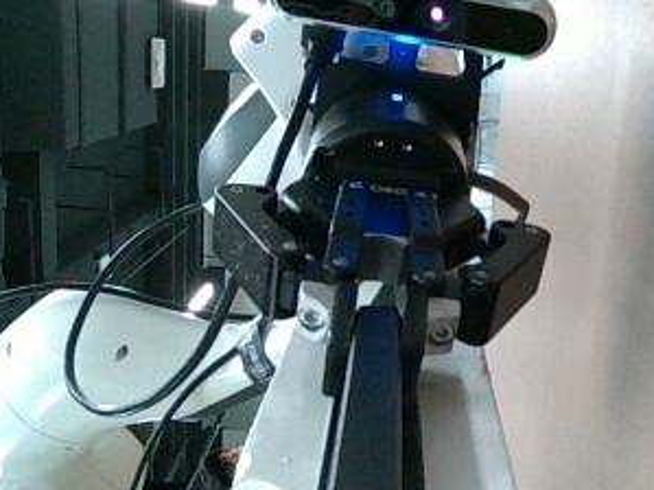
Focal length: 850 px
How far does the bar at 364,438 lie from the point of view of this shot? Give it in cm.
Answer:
Roughly 17.0 cm
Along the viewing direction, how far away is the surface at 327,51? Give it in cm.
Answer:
Roughly 32.6 cm
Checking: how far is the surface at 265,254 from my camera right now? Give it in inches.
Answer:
Roughly 10.3 in
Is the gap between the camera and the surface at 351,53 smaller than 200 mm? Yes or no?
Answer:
No
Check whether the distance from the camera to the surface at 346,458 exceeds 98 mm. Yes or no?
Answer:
Yes
